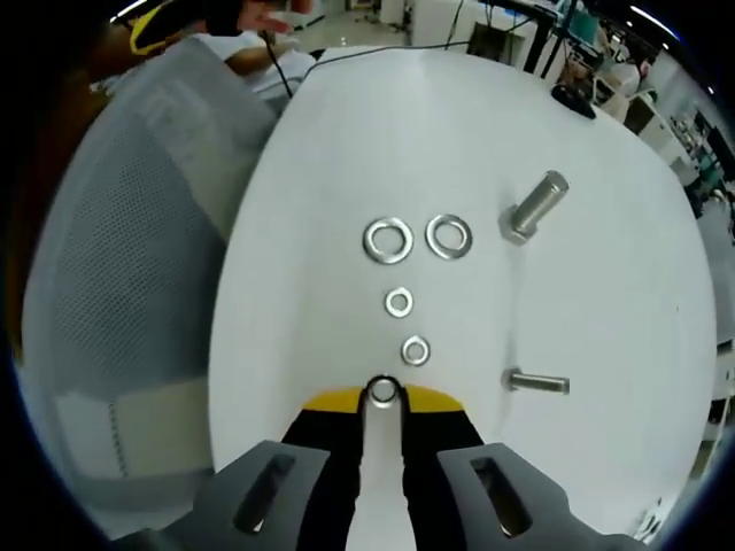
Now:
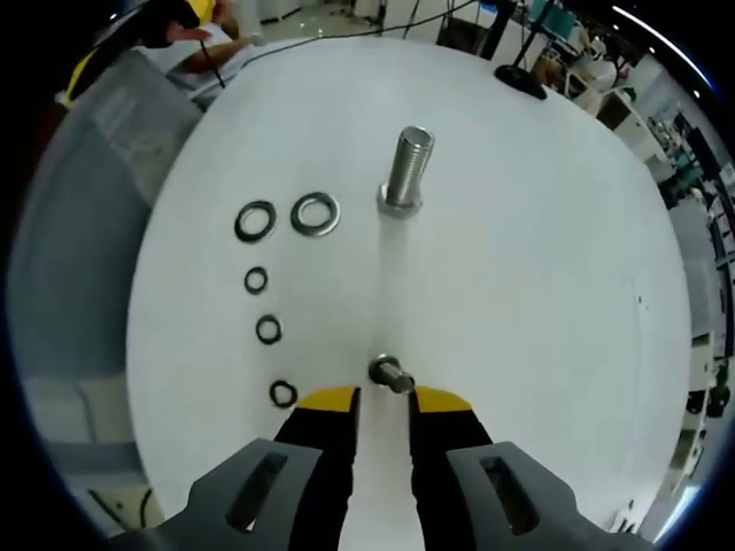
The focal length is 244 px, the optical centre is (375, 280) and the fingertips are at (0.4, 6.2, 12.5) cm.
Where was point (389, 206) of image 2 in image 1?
[513, 233]
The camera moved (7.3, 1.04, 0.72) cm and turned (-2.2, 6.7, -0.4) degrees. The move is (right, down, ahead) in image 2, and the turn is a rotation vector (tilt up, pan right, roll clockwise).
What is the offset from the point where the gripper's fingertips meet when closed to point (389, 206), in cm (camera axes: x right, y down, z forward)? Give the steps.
In image 1: (513, 233)
Lens distortion: too large to triangulate
Estimated depth ≈ 16.4 cm
Right of the camera ≈ 1.0 cm
Down from the camera ≈ -5.2 cm
From the fingertips = (right, down, depth) − fingertips = (1.0, -5.2, 16.4) − (0.4, 6.2, 12.5) = (0.6, -11.4, 3.9) cm
Would the fingertips close on that exact spot? no
